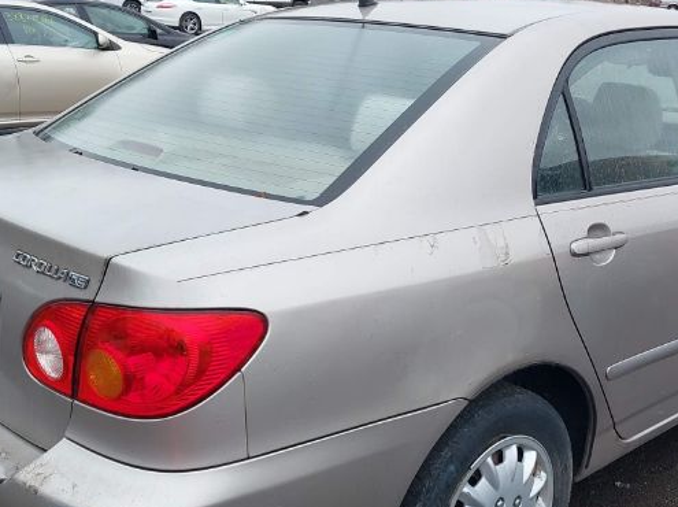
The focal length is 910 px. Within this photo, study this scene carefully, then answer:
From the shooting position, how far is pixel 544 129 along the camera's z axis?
2407mm

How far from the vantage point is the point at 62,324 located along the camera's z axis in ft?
6.07

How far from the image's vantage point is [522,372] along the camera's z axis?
2328 mm

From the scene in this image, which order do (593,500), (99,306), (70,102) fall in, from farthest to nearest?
(70,102)
(593,500)
(99,306)

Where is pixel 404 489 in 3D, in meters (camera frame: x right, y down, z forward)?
(0.15, 0.54, 2.03)

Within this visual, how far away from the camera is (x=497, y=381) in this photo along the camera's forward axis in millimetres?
2221

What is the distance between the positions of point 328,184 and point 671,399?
144 centimetres

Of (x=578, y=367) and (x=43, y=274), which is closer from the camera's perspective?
(x=43, y=274)

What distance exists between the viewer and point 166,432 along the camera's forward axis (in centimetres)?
174

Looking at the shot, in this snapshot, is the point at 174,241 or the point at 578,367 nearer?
the point at 174,241

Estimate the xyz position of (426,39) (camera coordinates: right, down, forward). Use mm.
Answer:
(253, -611, 2642)

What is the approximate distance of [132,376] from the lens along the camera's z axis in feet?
5.78

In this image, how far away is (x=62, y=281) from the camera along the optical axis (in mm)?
1850

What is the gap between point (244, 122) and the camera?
2558mm

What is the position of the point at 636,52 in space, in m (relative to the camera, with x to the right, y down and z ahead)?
(0.93, -0.62, 2.82)

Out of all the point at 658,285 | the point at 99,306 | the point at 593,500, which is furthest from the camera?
the point at 593,500

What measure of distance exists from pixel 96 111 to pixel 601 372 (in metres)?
1.75

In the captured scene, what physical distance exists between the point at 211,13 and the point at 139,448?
30.0 m

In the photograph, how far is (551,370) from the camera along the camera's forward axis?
2410 millimetres

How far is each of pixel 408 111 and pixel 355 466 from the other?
2.97 ft

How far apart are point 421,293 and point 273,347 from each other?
384 mm

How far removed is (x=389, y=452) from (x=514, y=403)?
17.3 inches

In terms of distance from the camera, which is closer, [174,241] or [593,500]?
[174,241]
